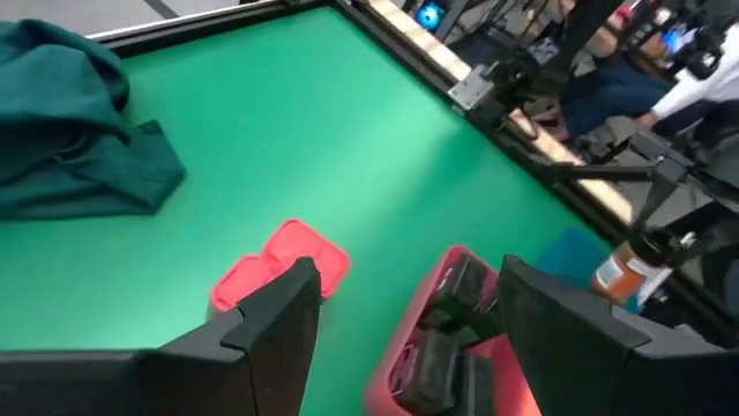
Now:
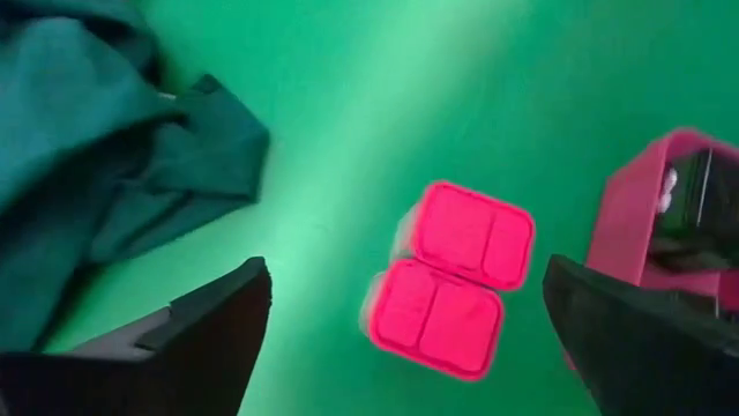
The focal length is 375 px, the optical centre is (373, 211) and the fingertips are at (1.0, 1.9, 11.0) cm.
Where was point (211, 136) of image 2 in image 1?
[141, 156]
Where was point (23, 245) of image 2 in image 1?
out of view
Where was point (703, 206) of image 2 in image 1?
[458, 285]
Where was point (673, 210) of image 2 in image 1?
[444, 288]
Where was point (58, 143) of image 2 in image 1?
[27, 109]
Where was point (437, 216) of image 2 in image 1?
[285, 236]
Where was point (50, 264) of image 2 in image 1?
out of view
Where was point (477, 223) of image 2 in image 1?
[311, 248]
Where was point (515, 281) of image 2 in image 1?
[326, 290]
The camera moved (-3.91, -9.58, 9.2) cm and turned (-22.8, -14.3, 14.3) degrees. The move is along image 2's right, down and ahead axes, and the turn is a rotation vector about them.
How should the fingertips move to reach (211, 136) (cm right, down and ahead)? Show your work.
Match in image 1: (141, 156)
Lens distortion: small
Without the rotation = (141, 156) rotated by (22.8, 14.3, -14.3) degrees = (213, 55)
Parallax in y = 55 - 136 = -81 px
Pixels from centre = 55 - 211 = -156 px
Depth = (focal length * move down - pixels from centre * move ahead) / parallax = (375 * (-9.58) - (-156) * 9.2) / (-81) = (-3592.5 - (-1435.2)) / (-81) = -2157.3 / (-81) = 26.6 cm
Right of the camera = (x - centre x) * depth / focal length = (211 - 373) * 26.6 / 375 = -11.5 cm
Down from the camera = (y - centre y) * depth / focal length = (136 - 211) * 26.6 / 375 = -5.3 cm
Offset = (right, down, depth) - fingertips = (-11.5, -5.3, 26.6) - (1.0, 1.9, 11.0) = (-12.5, -7.2, 15.6) cm
Would the fingertips close on that exact spot? no
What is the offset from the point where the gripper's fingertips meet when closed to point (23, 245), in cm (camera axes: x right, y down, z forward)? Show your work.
Match in image 1: out of view, so can't triangulate
Estimated depth ~ 21.5 cm
Right of the camera ~ -20.3 cm
Down from the camera ~ 2.0 cm
Offset = (right, down, depth) - fingertips = (-20.3, 2.0, 21.5) - (1.0, 1.9, 11.0) = (-21.3, 0.1, 10.5) cm
Would the fingertips close on that exact spot? no
